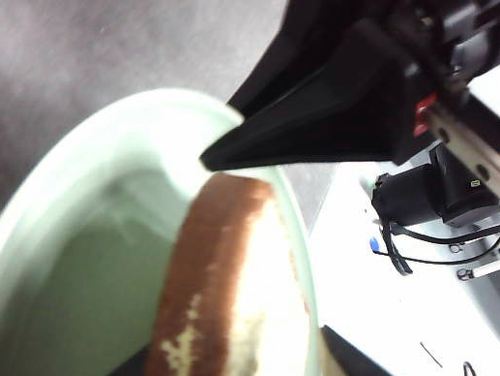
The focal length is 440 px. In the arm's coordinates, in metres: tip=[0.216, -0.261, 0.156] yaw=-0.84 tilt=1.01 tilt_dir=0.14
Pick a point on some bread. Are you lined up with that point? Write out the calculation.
Bread: at (223, 375)
Where the gripper would land if lowered vertically: (252, 338)
Error right in the picture ≈ -0.031 m
Error up in the picture ≈ -0.014 m
Picture right, in the arm's axes = (cos(yaw), sin(yaw)) = (cos(-0.84), sin(-0.84)) = (0.667, -0.745)
Picture up, in the arm's axes = (-sin(yaw), cos(yaw)) = (0.745, 0.667)
Move = error right × picture right + error up × picture up = -0.031 × (0.667, -0.745) + (-0.014) × (0.745, 0.667) = (-0.031, 0.014) m
Target = tip + move = (0.216, -0.261) + (-0.031, 0.014) = (0.185, -0.247) m
Length of the move = √((-0.031)² + 0.014²) = 0.034 m
Lined up (within 0.02 m)? 0.034 ≥ 0.02, so no
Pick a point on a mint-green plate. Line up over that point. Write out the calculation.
Mint-green plate: at (55, 305)
Where the gripper would land if lowered vertically: (252, 338)
Error right in the picture ≈ -0.032 m
Error up in the picture ≈ 0.018 m
Picture right, in the arm's axes = (cos(yaw), sin(yaw)) = (cos(-0.84), sin(-0.84)) = (0.667, -0.745)
Picture up, in the arm's axes = (-sin(yaw), cos(yaw)) = (0.745, 0.667)
Move = error right × picture right + error up × picture up = -0.032 × (0.667, -0.745) + 0.018 × (0.745, 0.667) = (-0.008, 0.036) m
Target = tip + move = (0.216, -0.261) + (-0.008, 0.036) = (0.208, -0.225) m
Length of the move = √((-0.008)² + 0.036²) = 0.037 m
Lined up before moving (within 0.02 m)? 0.037 ≥ 0.02, so no
